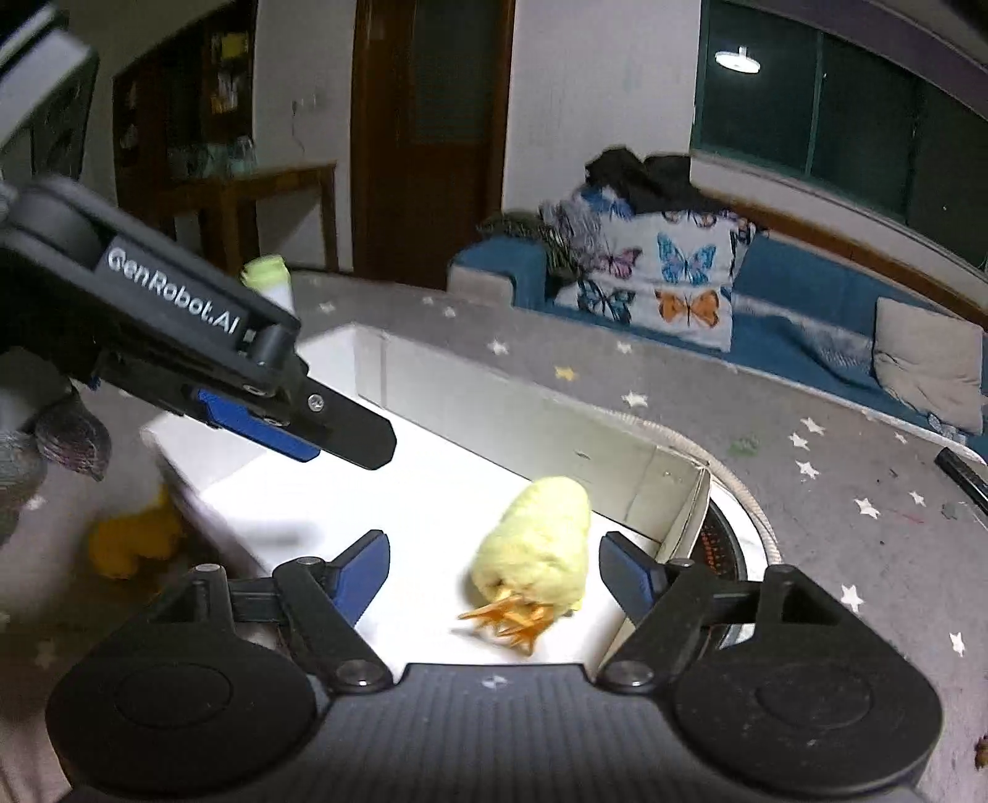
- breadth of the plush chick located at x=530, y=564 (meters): 0.053
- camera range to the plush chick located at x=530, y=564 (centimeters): 19.8
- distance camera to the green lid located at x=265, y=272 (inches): 19.6
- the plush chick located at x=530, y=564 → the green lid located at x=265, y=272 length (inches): 19.4
